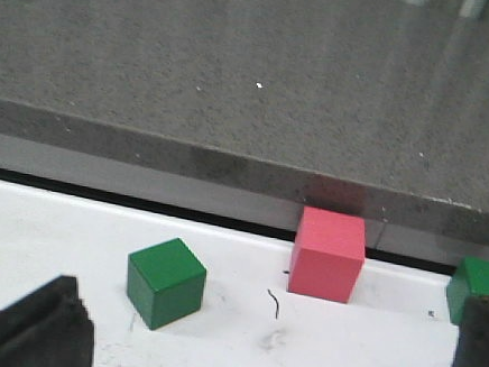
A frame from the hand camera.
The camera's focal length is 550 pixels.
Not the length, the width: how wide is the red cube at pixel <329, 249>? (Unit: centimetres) 6.2 cm.
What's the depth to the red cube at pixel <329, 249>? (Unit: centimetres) 48.7 cm.
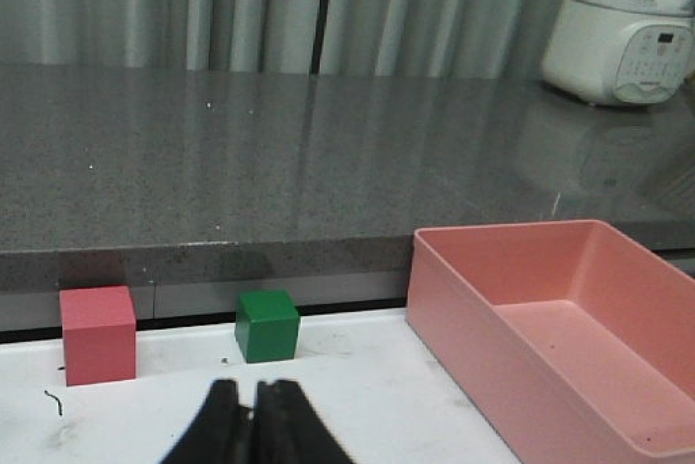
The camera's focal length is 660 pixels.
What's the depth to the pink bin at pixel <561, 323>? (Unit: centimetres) 73.4 cm.
